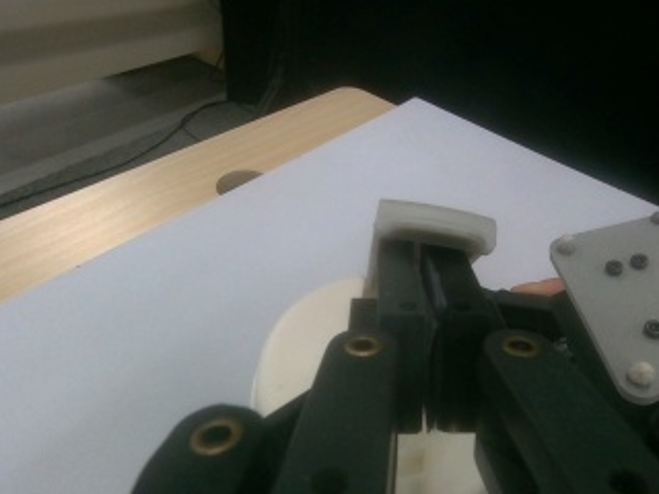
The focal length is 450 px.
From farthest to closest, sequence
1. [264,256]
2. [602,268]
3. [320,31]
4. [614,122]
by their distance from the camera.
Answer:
[320,31] → [614,122] → [264,256] → [602,268]

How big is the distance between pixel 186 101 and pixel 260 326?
68.56 inches

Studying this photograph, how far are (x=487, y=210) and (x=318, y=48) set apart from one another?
0.931m

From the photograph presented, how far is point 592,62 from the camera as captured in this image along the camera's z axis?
0.596m

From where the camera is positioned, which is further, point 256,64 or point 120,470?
point 256,64

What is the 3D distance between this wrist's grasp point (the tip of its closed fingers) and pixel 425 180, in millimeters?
312

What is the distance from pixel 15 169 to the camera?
1436 millimetres

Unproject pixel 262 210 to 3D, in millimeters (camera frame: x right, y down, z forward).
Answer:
(-52, -29, 359)

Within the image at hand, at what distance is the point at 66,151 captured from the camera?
151.8 centimetres

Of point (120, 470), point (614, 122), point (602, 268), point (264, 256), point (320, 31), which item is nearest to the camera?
point (602, 268)

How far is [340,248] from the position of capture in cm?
33.4

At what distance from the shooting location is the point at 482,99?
29.50 inches

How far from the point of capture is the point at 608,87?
0.593 m

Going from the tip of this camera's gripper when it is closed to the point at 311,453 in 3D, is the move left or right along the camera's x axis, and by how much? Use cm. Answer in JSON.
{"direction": "left", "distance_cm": 2.3}

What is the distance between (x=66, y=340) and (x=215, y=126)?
5.090 feet

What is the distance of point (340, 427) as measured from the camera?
5.6 centimetres

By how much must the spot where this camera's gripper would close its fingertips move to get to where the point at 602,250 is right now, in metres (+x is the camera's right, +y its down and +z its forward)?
(0.060, -0.006, 0.014)

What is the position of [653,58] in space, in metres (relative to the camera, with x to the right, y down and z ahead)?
(0.423, -0.247, 0.540)

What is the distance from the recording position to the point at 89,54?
4.487 ft

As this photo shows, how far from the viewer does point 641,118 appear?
1.901 feet

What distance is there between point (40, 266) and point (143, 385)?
146mm

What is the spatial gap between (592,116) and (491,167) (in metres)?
0.318

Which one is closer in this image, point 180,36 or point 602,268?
point 602,268

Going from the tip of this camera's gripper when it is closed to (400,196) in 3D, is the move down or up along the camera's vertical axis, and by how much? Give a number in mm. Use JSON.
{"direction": "up", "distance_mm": 51}

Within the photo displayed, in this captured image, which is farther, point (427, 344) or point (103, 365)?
point (103, 365)

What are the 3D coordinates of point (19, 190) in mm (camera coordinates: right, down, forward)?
(-891, -164, 1367)

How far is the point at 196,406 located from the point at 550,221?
1.041 ft
